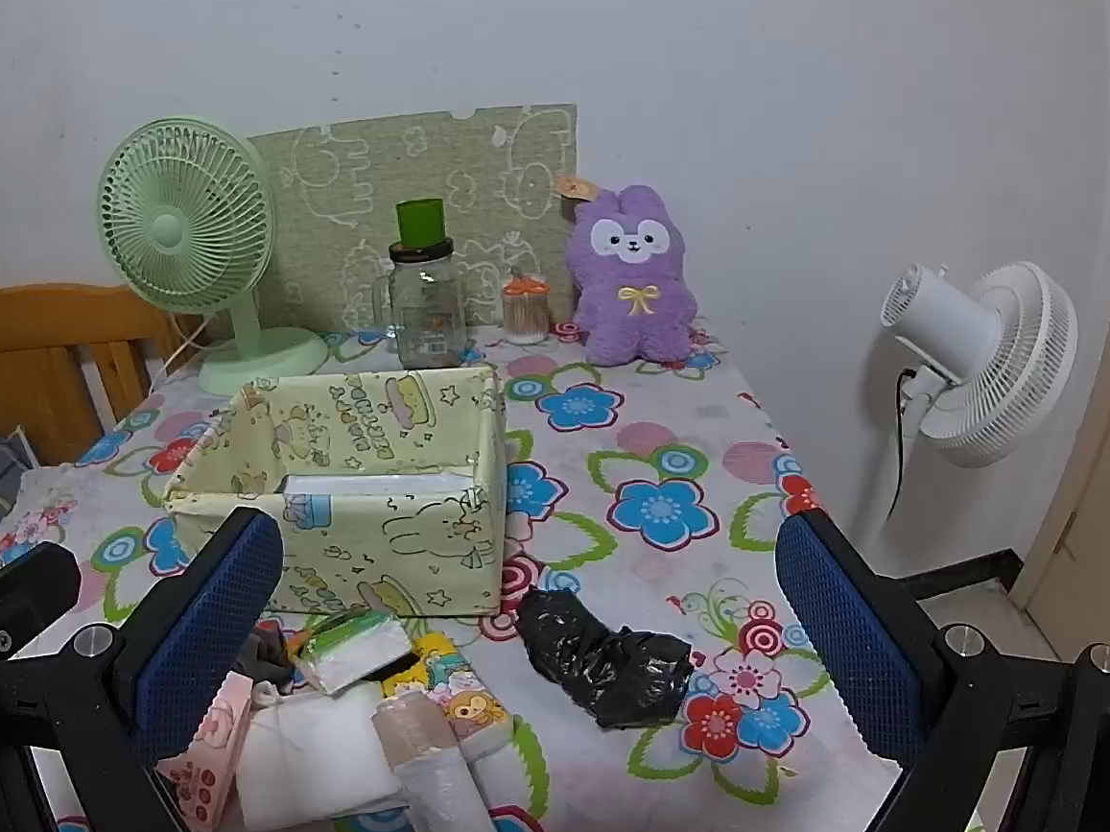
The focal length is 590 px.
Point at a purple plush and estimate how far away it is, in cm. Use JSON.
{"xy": [638, 307], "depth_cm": 63.2}
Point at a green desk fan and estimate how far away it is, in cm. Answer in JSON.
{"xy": [185, 203], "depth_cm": 50.3}
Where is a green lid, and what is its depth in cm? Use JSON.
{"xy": [419, 216], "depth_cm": 61.2}
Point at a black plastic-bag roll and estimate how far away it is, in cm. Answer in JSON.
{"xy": [627, 676], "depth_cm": 24.7}
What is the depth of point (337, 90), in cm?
67.9
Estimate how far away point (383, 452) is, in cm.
44.4
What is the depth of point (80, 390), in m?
0.827
